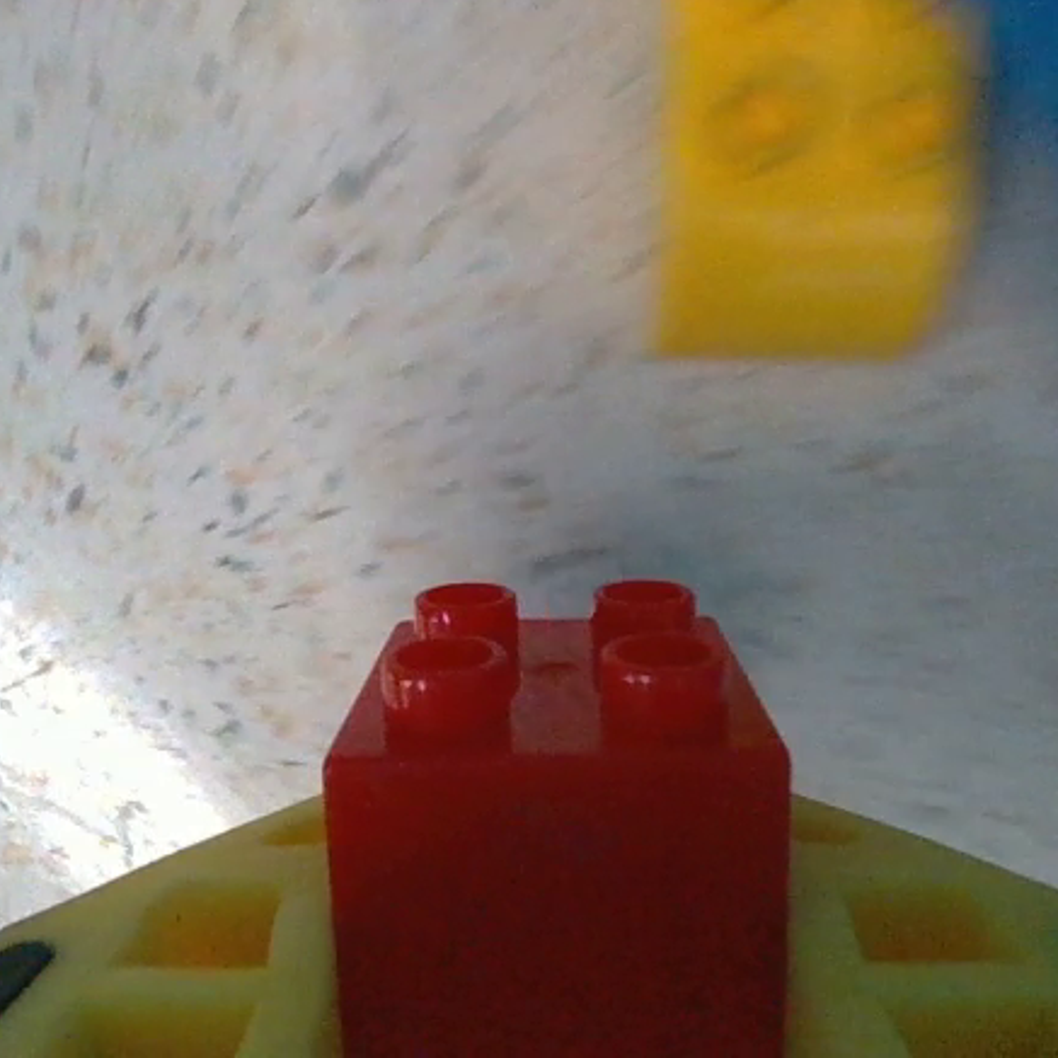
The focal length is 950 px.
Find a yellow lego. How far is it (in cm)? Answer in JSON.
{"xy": [821, 64], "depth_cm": 10.0}
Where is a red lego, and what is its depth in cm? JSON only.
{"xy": [558, 792], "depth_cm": 6.1}
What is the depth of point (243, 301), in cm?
12.1
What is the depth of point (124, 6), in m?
0.117
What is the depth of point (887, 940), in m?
0.068
